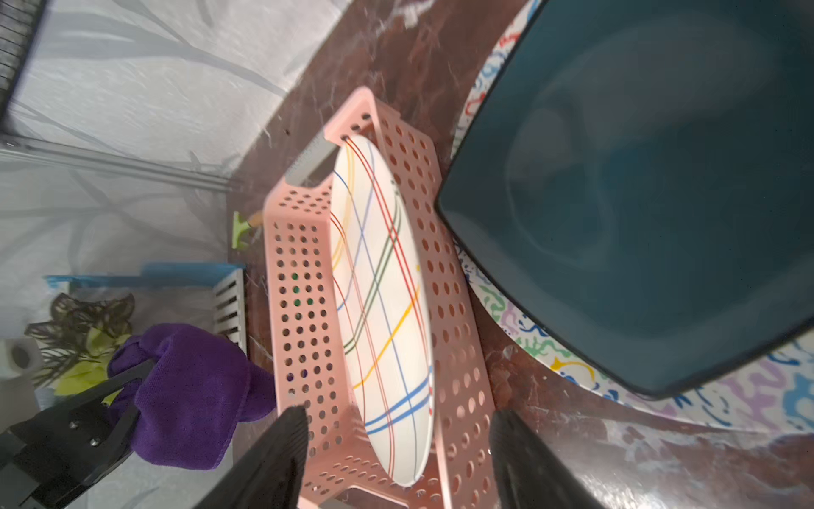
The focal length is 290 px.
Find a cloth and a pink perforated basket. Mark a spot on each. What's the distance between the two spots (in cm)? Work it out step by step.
Cloth: at (204, 391), depth ~ 27.6 cm
Pink perforated basket: at (357, 467), depth ~ 28.7 cm
Offset in the image plane ~ 16.5 cm
Depth offset = 28.7 - 27.6 = 1.1 cm
Straight-line distance = sqrt(offset in the image plane**2 + depth offset**2) = sqrt(16.5**2 + 1.1**2) = 16.5 cm
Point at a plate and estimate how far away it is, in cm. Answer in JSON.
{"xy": [374, 255], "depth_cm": 21.7}
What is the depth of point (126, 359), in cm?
26.7
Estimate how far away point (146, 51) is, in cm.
43.7
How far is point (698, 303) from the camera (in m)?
0.135
